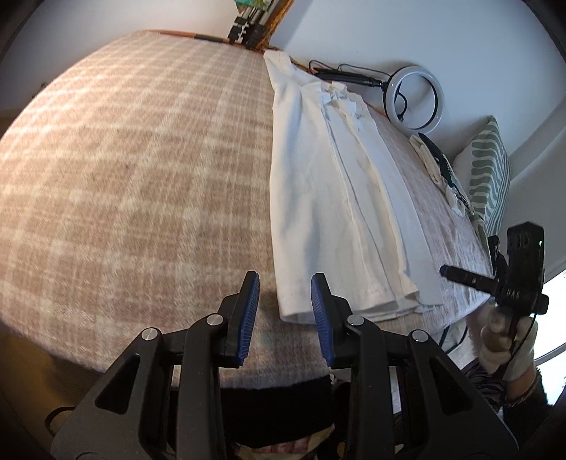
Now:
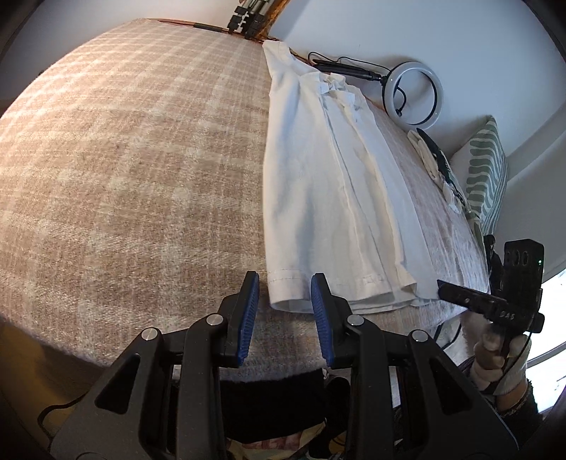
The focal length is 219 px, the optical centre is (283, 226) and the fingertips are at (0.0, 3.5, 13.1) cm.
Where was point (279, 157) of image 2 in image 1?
[284, 172]
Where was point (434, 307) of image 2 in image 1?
[437, 312]
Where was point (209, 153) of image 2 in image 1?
[216, 171]
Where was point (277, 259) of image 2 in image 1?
[286, 273]
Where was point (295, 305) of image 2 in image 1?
[304, 317]
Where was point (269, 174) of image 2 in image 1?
[275, 189]
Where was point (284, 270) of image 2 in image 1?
[293, 284]
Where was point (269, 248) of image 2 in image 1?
[278, 263]
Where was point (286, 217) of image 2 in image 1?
[293, 232]
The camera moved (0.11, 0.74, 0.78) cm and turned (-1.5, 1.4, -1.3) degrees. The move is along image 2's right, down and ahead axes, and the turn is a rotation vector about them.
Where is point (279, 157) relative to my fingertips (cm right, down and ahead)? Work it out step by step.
In image 1: (284, 172)
Lens distortion: too large to triangulate
Estimated depth ≈ 18.3 cm
Right of the camera ≈ -0.4 cm
Down from the camera ≈ -6.0 cm
Offset = (right, down, depth) - fingertips = (-0.4, -6.0, 18.3) - (0.0, 3.5, 13.1) = (-0.4, -9.5, 5.2) cm
If I closed now, would that point be between the fingertips? no
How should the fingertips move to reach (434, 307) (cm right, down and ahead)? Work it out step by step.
In image 1: (437, 312)
Lens distortion: too large to triangulate
Estimated depth ≈ 22.0 cm
Right of the camera ≈ 19.6 cm
Down from the camera ≈ 10.6 cm
Offset = (right, down, depth) - fingertips = (19.6, 10.6, 22.0) - (0.0, 3.5, 13.1) = (19.6, 7.1, 8.9) cm
If I closed now, would that point be between the fingertips? no
